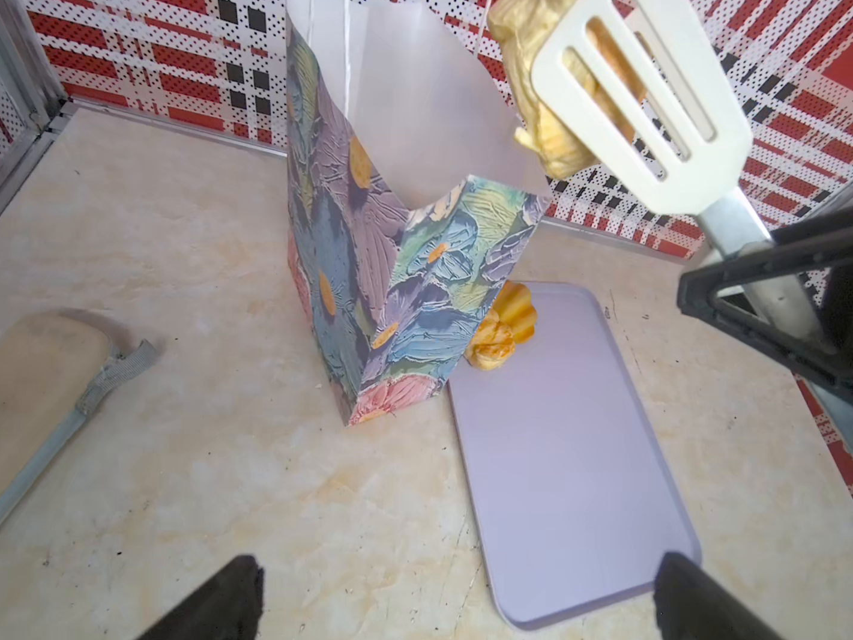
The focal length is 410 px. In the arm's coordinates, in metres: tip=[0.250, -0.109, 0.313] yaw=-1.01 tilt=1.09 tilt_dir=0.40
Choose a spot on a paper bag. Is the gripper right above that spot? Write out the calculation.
Paper bag: pixel (372, 273)
Spot straight below the gripper: (345, 628)
Offset right in the image ≈ -0.026 m (measured in the arm's xy plane; from this camera angle, the point appears right of the landing spot)
Offset up in the image ≈ 0.166 m
Image right, in the arm's axes = (cos(yaw), sin(yaw)) = (cos(-1.01), sin(-1.01)) = (0.532, -0.847)
Image up, in the arm's axes = (-sin(yaw), cos(yaw)) = (0.847, 0.532)
Move = offset right · image right + offset up · image up = -0.026 · (0.532, -0.847) + 0.166 · (0.847, 0.532) = (0.127, 0.110) m
Target = tip + move = (0.250, -0.109) + (0.127, 0.110) = (0.377, 0.001) m
Length of the move = √(0.127² + 0.110²) = 0.168 m
Lined up (within 0.02 m)? 0.168 ≥ 0.02, so no
